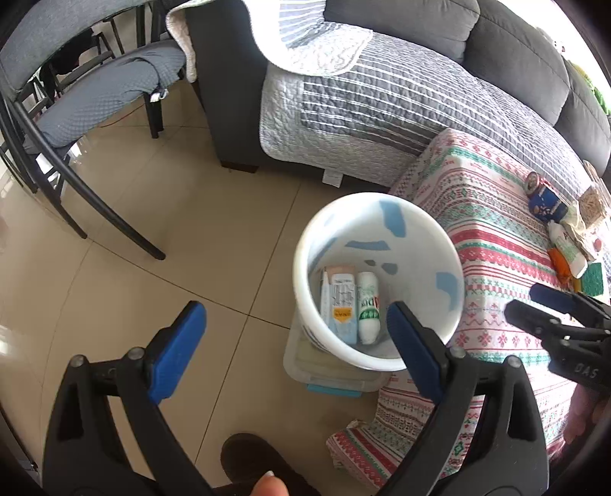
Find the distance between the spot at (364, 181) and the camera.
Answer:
53.4 cm.
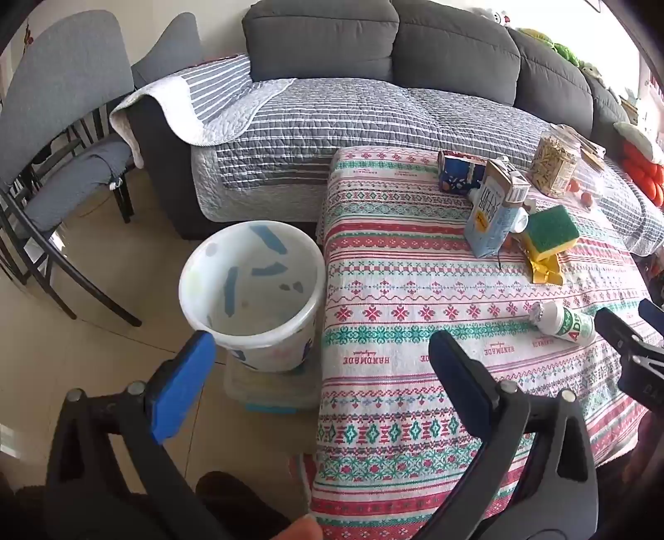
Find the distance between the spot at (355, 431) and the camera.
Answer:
16.9 cm.
